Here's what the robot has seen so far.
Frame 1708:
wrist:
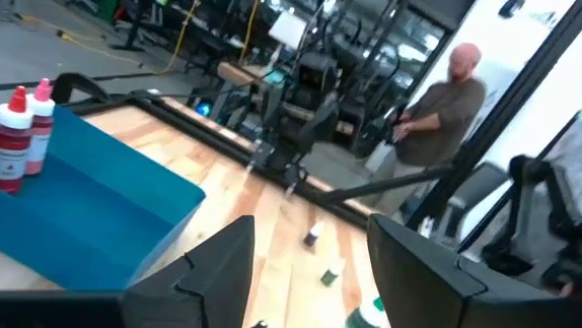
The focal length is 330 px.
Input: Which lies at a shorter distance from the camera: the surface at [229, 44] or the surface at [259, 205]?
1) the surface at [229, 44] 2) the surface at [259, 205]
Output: 2
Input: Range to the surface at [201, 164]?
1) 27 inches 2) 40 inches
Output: 1
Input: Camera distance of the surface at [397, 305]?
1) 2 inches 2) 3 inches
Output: 2
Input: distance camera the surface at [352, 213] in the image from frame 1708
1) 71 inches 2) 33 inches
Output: 2
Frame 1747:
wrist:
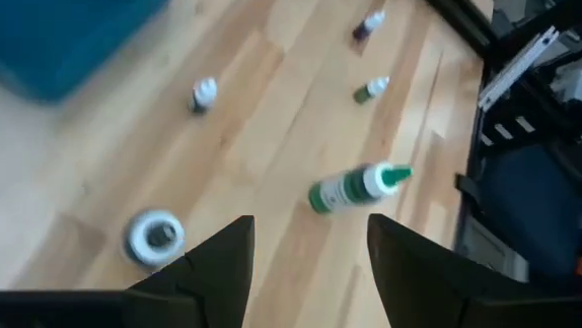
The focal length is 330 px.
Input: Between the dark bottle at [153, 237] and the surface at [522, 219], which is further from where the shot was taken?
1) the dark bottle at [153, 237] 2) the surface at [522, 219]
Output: 2
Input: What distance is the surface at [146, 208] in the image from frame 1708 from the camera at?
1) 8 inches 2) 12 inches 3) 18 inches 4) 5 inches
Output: 3
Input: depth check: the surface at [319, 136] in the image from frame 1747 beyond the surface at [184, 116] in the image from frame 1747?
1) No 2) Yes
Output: 2
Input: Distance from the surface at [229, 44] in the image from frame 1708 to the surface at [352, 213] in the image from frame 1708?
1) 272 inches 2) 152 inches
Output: 2
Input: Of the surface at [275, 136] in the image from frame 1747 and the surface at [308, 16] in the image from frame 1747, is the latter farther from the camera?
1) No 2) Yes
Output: 2
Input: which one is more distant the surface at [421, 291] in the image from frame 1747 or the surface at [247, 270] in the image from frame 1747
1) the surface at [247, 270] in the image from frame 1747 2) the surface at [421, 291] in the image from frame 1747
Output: 1
